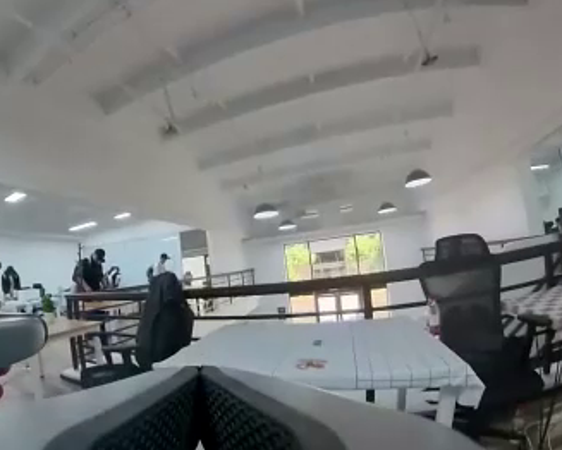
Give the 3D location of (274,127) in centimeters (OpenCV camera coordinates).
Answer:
(-7.8, -187.4, 495.9)

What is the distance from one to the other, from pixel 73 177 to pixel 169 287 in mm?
2077

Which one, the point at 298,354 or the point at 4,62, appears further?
the point at 4,62

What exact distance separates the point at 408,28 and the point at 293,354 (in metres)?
3.95

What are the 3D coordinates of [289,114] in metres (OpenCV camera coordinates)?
(0.214, -1.968, 4.565)

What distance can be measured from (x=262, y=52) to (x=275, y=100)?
0.97m

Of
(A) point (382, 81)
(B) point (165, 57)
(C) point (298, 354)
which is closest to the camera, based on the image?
(C) point (298, 354)

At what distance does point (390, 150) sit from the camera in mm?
5876

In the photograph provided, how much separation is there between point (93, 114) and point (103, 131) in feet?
0.93

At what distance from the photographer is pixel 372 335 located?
124.2cm

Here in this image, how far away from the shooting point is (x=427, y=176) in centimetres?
465.0

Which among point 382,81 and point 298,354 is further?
point 382,81

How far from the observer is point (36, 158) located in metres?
1.92

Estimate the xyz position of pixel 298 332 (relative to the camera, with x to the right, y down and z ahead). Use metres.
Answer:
(0.114, 0.597, 1.427)

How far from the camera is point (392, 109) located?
4.88m

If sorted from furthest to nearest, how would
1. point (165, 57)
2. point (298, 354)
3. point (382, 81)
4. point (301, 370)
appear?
point (382, 81), point (165, 57), point (298, 354), point (301, 370)

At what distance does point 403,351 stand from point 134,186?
3.84 m

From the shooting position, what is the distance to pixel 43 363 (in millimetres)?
1958

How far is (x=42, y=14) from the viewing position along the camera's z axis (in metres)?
1.21

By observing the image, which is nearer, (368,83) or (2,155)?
(2,155)

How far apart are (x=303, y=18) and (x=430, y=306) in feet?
9.45

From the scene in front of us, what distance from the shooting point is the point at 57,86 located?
2.18m

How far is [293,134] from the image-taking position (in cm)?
528.7
